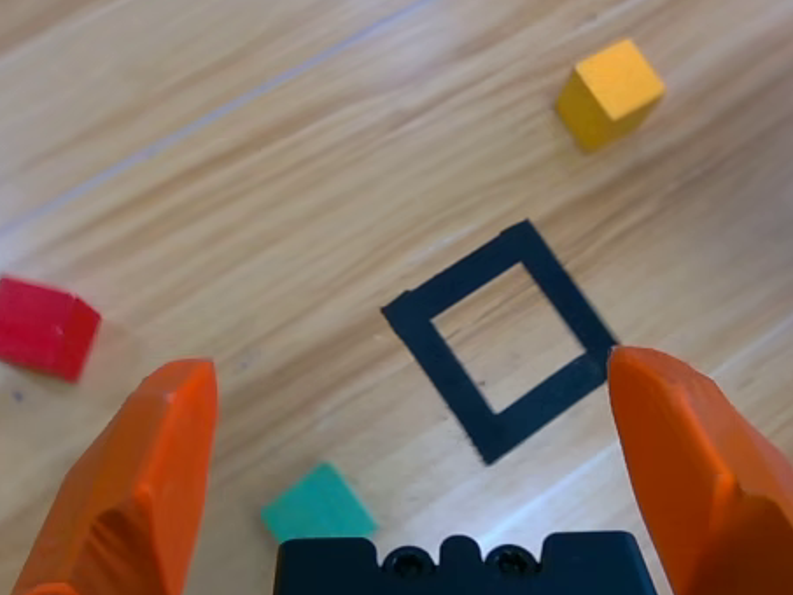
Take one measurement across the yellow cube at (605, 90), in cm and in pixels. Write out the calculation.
Physical size ≈ 4.7 cm
Edge pixels: (586, 60), (630, 129)
Size in pixels = √((630 − 586)² + (129 − 60)²) = 82 px
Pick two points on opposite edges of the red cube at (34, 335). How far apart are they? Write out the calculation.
Physical size ≈ 4.0 cm
Edge pixels: (24, 365), (52, 288)
Size in pixels = √((52 − 24)² + (365 − 288)²) = 82 px
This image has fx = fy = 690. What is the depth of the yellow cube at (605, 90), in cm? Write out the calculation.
Depth = focal length × physical size / size in pixels = 690 × 4.7 / 82 = 39.5 cm
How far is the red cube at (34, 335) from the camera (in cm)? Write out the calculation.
Depth = focal length × physical size / size in pixels = 690 × 4.0 / 82 = 33.7 cm
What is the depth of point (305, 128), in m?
0.41
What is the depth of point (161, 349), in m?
0.38
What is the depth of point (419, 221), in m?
0.40
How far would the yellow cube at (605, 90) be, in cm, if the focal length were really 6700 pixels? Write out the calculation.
Depth = focal length × physical size / size in pixels = 6700 × 4.7 / 82 = 384.0 cm
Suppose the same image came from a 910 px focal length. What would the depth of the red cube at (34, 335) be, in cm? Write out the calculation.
Depth = focal length × physical size / size in pixels = 910 × 4.0 / 82 = 44.4 cm
